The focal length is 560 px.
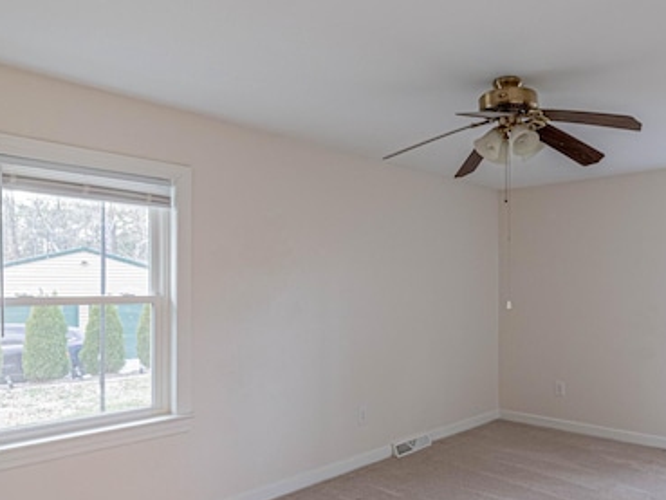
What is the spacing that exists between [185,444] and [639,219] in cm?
384

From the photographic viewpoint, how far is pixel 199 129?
341cm

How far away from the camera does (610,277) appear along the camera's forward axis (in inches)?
181

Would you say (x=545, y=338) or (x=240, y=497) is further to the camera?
(x=545, y=338)

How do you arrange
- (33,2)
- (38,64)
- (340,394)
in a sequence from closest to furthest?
(33,2)
(38,64)
(340,394)

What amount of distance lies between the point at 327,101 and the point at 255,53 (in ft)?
2.11

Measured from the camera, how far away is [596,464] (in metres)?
3.87

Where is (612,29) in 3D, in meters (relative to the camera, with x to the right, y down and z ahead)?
(1.07, -0.84, 2.09)

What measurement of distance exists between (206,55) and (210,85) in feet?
1.23

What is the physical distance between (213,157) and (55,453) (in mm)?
1747

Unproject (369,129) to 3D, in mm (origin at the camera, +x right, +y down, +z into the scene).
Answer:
(239, -731, 3535)

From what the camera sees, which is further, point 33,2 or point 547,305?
point 547,305

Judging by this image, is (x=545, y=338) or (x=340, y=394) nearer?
(x=340, y=394)

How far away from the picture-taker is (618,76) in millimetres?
2521

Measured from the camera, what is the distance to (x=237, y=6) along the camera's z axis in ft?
6.95

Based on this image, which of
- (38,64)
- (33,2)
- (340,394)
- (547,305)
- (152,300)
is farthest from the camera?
(547,305)

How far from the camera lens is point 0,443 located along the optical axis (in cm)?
270

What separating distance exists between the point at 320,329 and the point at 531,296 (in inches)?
91.6

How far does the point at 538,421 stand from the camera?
197 inches

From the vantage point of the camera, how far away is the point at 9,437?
8.96ft

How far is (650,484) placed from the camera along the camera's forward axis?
3429mm

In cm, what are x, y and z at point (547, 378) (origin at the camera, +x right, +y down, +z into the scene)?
(202, 120, 500)

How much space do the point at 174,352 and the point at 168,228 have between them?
2.26 ft
